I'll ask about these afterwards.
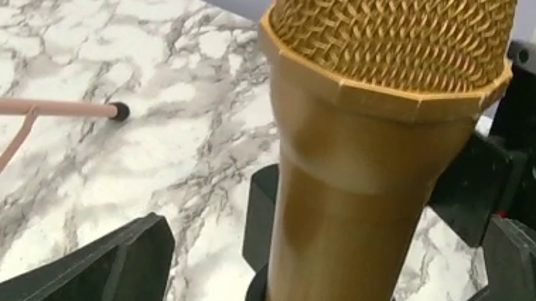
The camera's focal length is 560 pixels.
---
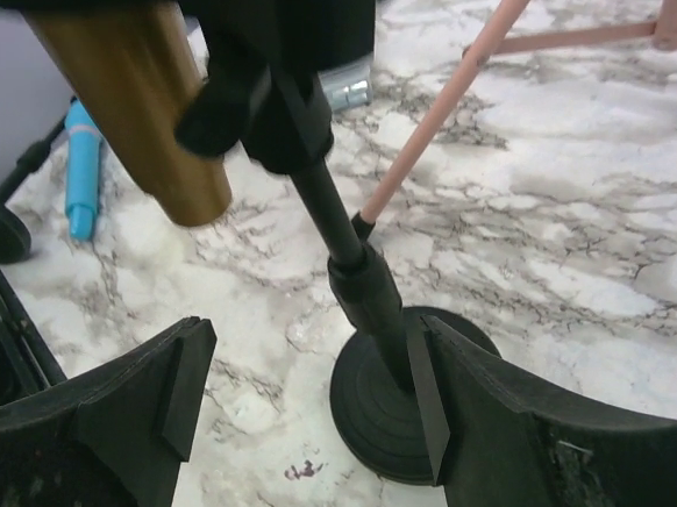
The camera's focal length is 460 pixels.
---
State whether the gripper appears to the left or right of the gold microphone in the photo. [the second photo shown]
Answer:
Right
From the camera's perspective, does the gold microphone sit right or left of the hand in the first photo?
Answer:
Right
